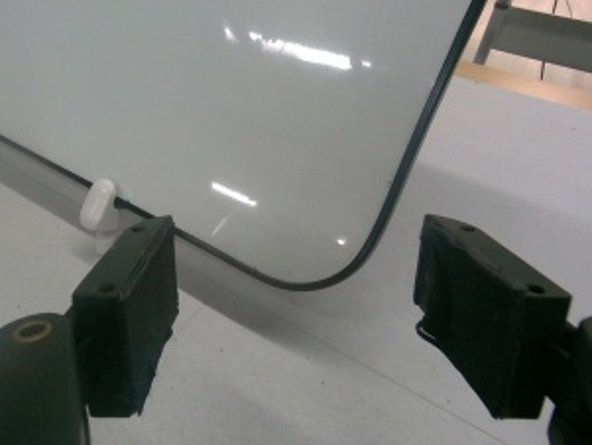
1. Point [384, 351] or point [154, 300]: which one is farther away from the camera?
1. point [154, 300]
2. point [384, 351]
2
2. If I'm looking through this camera, how far away is point [465, 426]?
1. 4.3 inches
2. 6.4 inches
2
3. checking depth order, point [22, 83] or point [197, 341] nearer the camera?
1. point [22, 83]
2. point [197, 341]
2
4. I'd like to know the distance between point [406, 144] and point [378, 272].
1. 3.1 inches
2. 1.8 inches
1
5. What is the distance between the camera and point [406, 144]?
1. 5.9 inches
2. 1.4 inches
3. 2.9 inches
1
